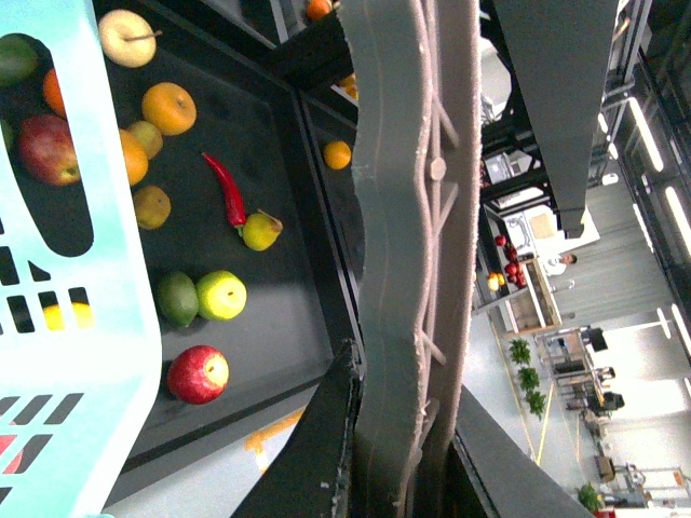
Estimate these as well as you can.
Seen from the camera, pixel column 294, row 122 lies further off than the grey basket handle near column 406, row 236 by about one thousand one millimetres.
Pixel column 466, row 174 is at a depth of sixty-seven millimetres.
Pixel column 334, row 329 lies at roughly one thousand seven millimetres from the camera.
